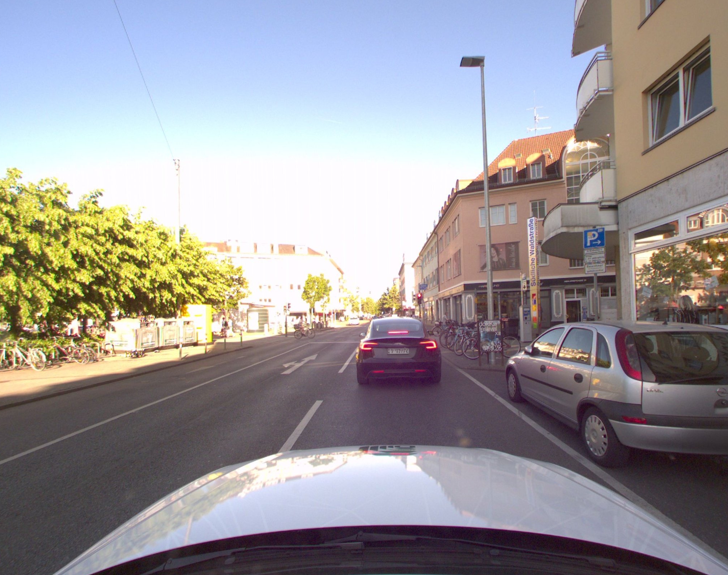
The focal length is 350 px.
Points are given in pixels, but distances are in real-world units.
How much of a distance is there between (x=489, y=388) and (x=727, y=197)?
584 centimetres

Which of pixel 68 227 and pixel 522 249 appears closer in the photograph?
pixel 68 227

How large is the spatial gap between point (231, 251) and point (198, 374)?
76.7 m

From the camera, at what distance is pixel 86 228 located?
14.5 m

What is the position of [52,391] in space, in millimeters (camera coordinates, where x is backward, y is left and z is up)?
(-8558, 7377, -2461)

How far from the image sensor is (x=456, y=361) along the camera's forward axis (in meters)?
10.6

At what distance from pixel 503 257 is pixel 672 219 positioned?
19715mm

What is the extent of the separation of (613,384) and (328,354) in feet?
37.3

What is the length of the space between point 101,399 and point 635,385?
927cm

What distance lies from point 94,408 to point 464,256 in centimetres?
2586

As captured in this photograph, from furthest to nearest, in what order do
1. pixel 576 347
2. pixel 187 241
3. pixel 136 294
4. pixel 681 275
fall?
1. pixel 187 241
2. pixel 136 294
3. pixel 681 275
4. pixel 576 347

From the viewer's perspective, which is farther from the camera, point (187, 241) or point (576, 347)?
point (187, 241)

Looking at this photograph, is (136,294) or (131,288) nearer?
(131,288)

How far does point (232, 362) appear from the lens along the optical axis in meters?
13.2

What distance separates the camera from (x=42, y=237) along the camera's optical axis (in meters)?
13.6

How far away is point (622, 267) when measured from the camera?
30.7ft

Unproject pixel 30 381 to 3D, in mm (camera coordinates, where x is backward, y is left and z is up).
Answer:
(-9965, 9132, -2590)

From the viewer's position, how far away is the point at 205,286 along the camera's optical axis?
74.1 feet

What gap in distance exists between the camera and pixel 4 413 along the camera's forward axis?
6.82 metres

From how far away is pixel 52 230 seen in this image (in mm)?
13040

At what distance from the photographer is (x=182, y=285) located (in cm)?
2123

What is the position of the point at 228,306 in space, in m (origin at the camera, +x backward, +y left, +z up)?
(-35.93, 13.50, -1.98)

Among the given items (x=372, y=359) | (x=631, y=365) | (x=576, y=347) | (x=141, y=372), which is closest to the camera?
(x=631, y=365)
